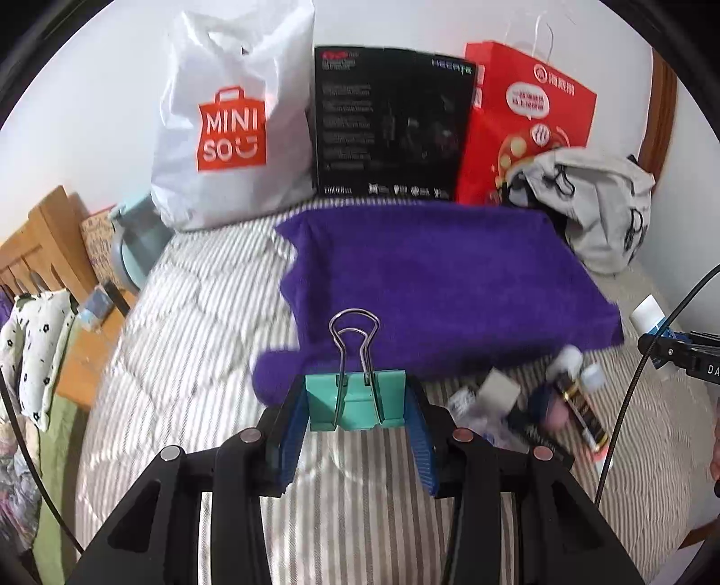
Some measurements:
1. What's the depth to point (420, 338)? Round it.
23 centimetres
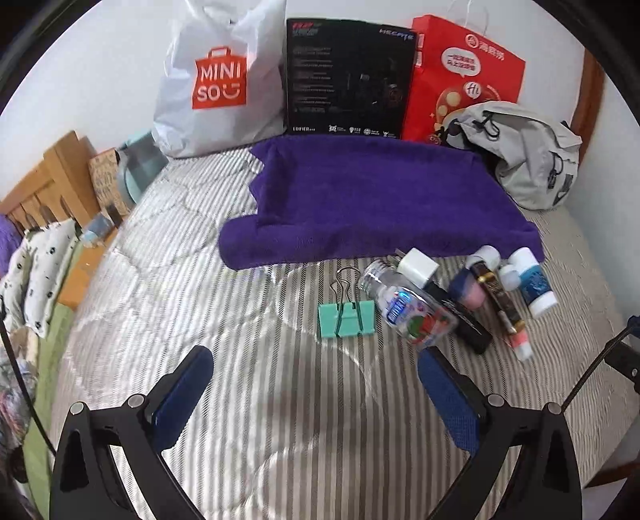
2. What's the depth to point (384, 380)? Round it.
16 centimetres
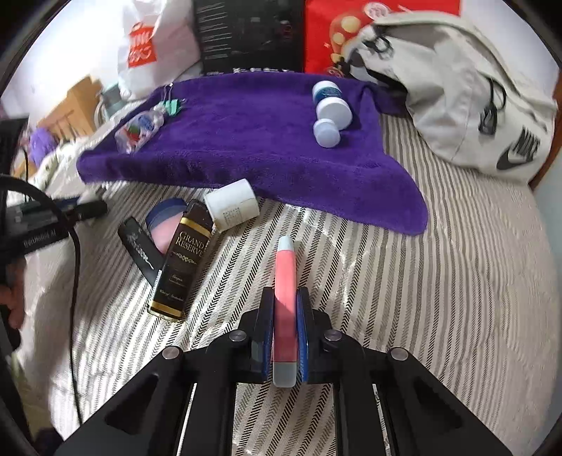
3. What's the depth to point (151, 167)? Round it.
16 centimetres
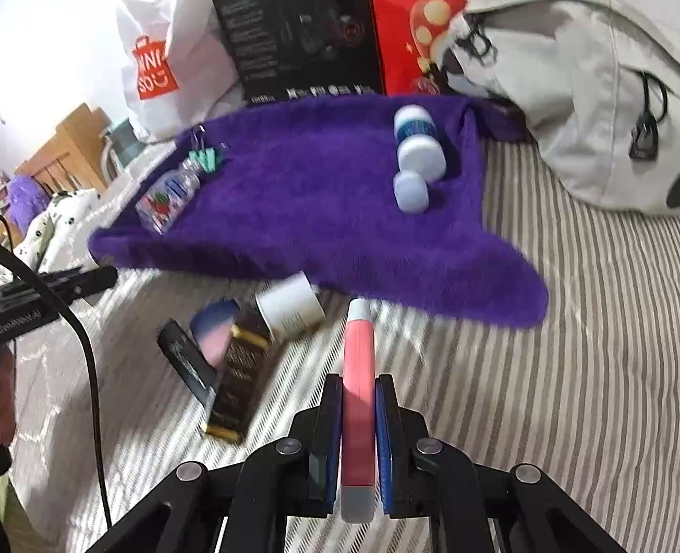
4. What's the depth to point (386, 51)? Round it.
30 centimetres
